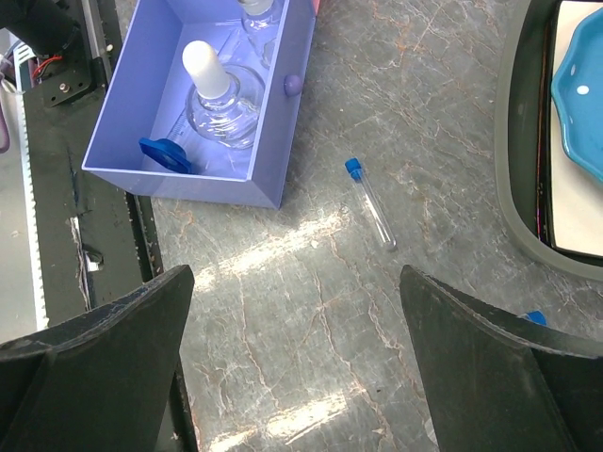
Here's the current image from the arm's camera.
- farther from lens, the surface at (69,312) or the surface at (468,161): The surface at (69,312).
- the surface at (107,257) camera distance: 37.8 cm.
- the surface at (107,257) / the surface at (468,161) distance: 36.1 cm.
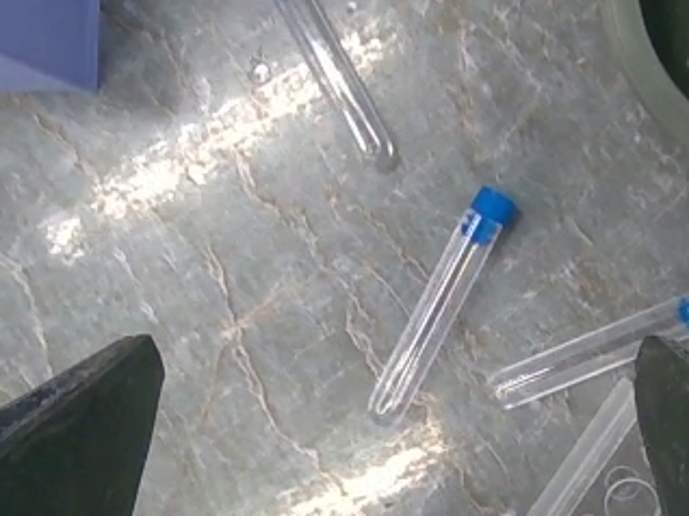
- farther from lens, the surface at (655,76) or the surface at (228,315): The surface at (228,315).
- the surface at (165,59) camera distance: 30.4 cm.
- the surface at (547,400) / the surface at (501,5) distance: 13.1 cm.
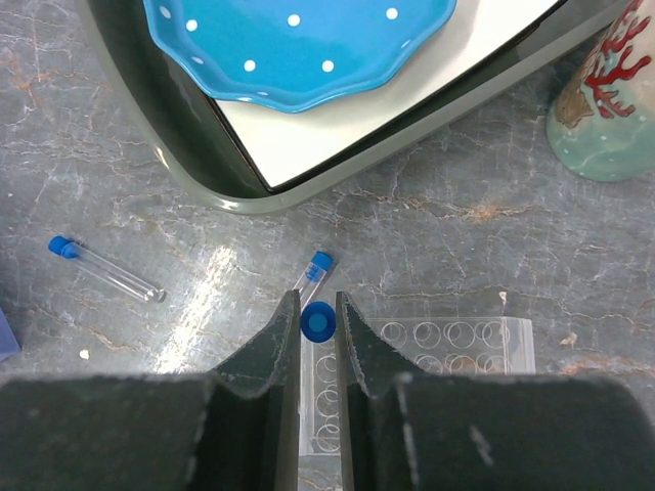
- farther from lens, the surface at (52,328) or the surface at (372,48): The surface at (52,328).
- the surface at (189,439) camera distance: 3.1 cm.
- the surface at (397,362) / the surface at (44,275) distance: 30.2 cm.
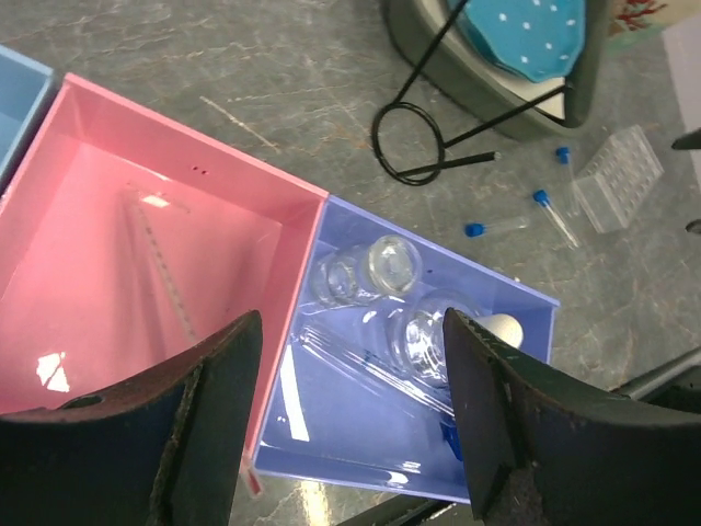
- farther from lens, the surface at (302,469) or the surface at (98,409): The surface at (302,469).
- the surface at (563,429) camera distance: 6.2 cm.
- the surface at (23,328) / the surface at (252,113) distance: 21.1 cm.
